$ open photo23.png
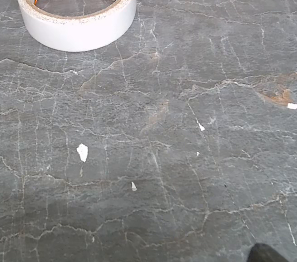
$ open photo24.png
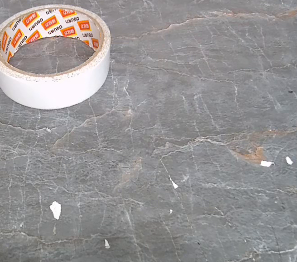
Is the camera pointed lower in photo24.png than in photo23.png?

no

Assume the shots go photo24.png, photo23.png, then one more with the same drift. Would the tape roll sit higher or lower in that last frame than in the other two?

higher

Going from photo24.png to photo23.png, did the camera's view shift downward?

yes

